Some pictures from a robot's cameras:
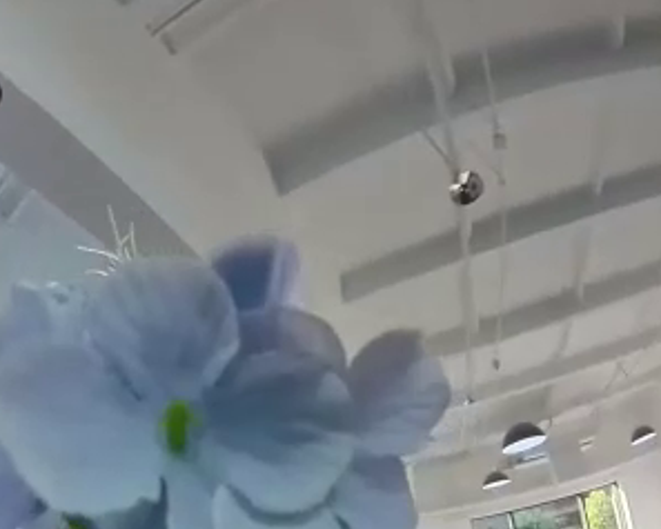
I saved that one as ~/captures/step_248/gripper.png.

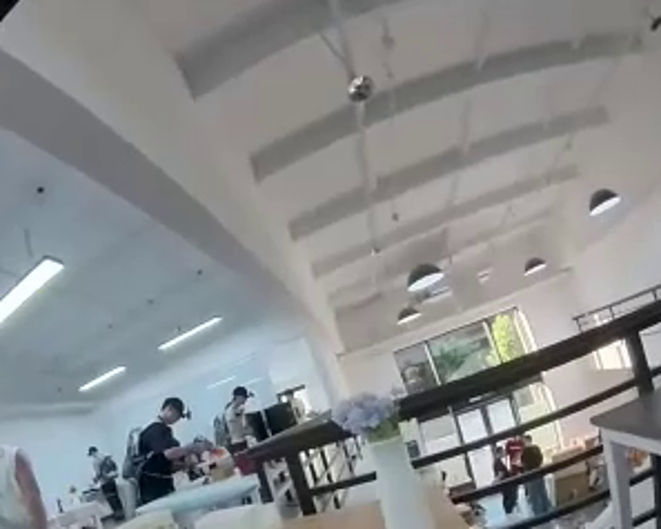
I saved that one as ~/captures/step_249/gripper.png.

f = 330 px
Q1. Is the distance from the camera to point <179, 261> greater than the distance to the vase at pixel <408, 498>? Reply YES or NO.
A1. YES

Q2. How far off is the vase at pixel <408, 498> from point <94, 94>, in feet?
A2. about 4.9 ft

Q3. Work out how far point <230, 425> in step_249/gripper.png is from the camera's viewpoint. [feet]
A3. about 11.6 ft

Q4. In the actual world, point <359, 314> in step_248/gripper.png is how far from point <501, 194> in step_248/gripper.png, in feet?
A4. about 6.2 ft

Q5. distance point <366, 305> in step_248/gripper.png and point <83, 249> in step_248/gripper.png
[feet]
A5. about 9.6 ft

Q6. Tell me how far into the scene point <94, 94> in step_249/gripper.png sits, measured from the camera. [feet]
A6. about 3.3 ft

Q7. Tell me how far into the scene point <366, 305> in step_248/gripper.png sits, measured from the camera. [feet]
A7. about 12.8 ft

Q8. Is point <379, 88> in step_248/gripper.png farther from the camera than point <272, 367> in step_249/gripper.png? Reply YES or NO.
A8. NO

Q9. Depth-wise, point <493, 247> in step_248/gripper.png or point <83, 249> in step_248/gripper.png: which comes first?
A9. point <83, 249> in step_248/gripper.png

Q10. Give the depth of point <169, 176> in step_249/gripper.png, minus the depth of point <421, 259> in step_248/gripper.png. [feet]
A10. -7.1 ft

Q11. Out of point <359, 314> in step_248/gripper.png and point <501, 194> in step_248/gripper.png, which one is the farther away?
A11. point <359, 314> in step_248/gripper.png

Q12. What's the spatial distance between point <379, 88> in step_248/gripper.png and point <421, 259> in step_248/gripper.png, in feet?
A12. about 5.6 ft

